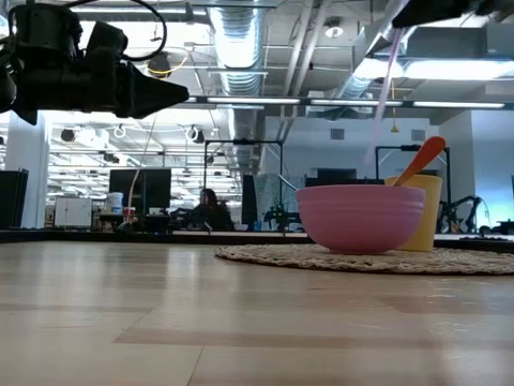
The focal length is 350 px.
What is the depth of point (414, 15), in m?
0.452
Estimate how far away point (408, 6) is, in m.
0.457
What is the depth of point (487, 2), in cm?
44.4
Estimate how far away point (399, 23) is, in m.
0.476
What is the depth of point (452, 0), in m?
0.398
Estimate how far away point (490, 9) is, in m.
0.456
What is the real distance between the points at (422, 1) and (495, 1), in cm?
16.0
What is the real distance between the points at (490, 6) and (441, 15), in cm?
8.9
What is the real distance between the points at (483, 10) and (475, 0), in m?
0.055
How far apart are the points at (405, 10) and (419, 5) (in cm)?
10.1
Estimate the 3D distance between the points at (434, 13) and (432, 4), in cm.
5.4
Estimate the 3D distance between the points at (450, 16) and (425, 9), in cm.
9.3
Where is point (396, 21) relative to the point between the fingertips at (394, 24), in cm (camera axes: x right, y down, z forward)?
-0.1, 0.1, -0.9
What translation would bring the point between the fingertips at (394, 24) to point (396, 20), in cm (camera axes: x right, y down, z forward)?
-0.1, 0.0, -0.9
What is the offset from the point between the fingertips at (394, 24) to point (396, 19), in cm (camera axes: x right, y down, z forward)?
-0.1, -0.1, -1.0
